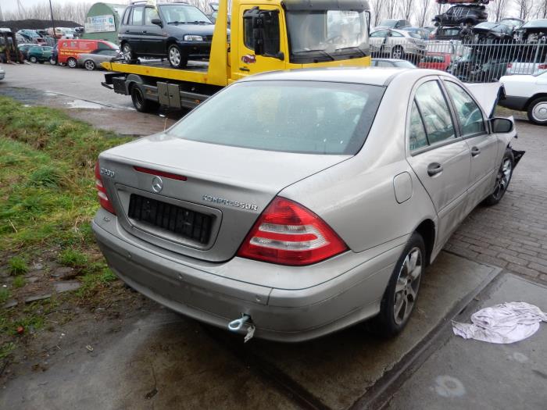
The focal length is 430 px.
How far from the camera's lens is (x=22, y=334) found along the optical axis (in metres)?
2.80

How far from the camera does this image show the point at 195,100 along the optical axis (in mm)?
9930

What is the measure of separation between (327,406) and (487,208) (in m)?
3.78

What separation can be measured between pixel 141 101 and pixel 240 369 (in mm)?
11321

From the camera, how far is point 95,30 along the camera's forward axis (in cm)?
3500

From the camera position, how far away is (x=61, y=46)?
28.5m

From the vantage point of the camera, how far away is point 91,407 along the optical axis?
2246 millimetres

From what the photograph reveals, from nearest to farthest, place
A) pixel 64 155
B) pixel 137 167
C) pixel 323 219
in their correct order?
pixel 323 219, pixel 137 167, pixel 64 155

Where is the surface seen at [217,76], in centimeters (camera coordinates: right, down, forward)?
(-117, -271, 905)

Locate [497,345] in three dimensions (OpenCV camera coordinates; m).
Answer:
(1.41, 0.88, 2.71)

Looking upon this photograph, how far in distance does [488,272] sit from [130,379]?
113 inches

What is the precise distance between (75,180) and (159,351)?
3.69m

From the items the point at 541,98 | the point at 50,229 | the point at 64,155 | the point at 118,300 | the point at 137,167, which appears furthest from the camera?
the point at 541,98

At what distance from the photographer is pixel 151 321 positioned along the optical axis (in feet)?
9.66

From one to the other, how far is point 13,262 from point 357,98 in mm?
2993

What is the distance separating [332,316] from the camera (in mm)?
2086

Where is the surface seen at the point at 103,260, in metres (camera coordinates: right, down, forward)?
(-1.45, 0.47, 3.68)

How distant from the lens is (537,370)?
8.16 feet

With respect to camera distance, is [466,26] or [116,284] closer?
[116,284]

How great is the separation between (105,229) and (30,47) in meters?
37.9

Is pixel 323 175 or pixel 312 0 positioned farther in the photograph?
pixel 312 0

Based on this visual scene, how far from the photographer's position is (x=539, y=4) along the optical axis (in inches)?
1634

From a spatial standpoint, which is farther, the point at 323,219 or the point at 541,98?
the point at 541,98
